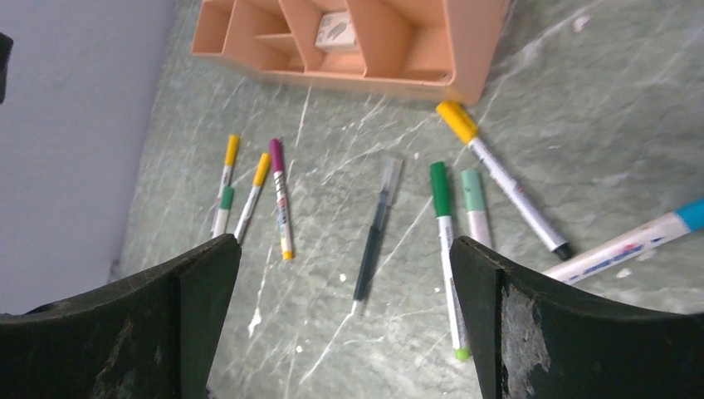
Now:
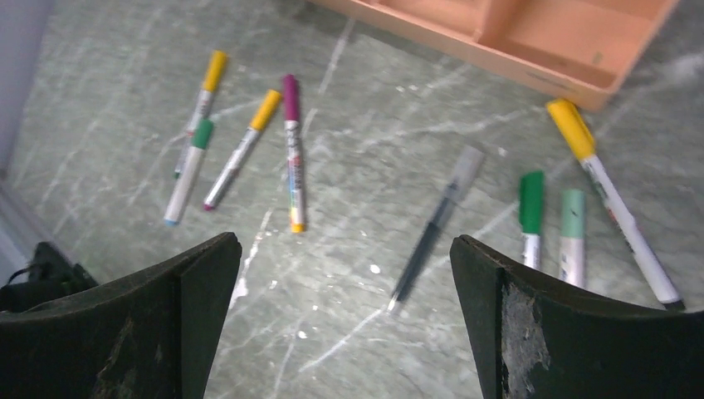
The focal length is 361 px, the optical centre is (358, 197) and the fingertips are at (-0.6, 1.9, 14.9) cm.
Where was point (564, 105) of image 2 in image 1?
[445, 105]
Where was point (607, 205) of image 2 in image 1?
[492, 176]
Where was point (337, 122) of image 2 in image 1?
[307, 165]
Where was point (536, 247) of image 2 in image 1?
[448, 227]
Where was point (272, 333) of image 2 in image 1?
[279, 352]
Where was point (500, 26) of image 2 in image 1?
[388, 61]
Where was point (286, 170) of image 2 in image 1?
[278, 211]
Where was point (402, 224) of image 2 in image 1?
[357, 234]
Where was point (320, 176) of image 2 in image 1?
[300, 210]
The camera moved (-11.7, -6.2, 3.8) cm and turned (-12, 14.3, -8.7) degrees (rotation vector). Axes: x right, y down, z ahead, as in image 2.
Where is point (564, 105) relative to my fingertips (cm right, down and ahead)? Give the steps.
Same point in image 1: (445, 105)
Lens distortion: small
Corrected for the turn = (445, 105) rotated by (12, -14.3, 8.7) degrees = (376, 32)
Shift in x = 376 - 564 = -188 px
Pixels from centre = 376 - 358 = 18 px
Depth = (focal length * move right - pixels from centre * move ahead) / shift = (361 * (-11.7) - 18 * 3.8) / (-188) = (-4223.7 - 68.4) / (-188) = -4292.1 / (-188) = 22.8 cm
Right of the camera ≈ 13.2 cm
Down from the camera ≈ -5.9 cm
From the fingertips = (right, down, depth) - fingertips = (13.2, -5.9, 22.8) - (-0.6, 1.9, 14.9) = (13.8, -7.8, 7.9) cm
Would closing now pinch that exact spot? no
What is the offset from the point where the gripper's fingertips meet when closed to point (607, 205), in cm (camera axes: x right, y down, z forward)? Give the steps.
Same point in image 1: (492, 176)
Lens distortion: small
Corrected for the turn = (492, 176) rotated by (12, -14.3, 8.7) degrees = (406, 115)
Shift in x = 406 - 607 = -201 px
Pixels from centre = 406 - 358 = 48 px
Depth = (focal length * move right - pixels from centre * move ahead) / shift = (361 * (-11.7) - 48 * 3.8) / (-201) = (-4223.7 - 182.4) / (-201) = -4406.1 / (-201) = 21.9 cm
Right of the camera ≈ 15.3 cm
Down from the camera ≈ 0.5 cm
From the fingertips = (right, down, depth) - fingertips = (15.3, 0.5, 21.9) - (-0.6, 1.9, 14.9) = (15.9, -1.4, 7.0) cm
Would closing now pinch that exact spot? no
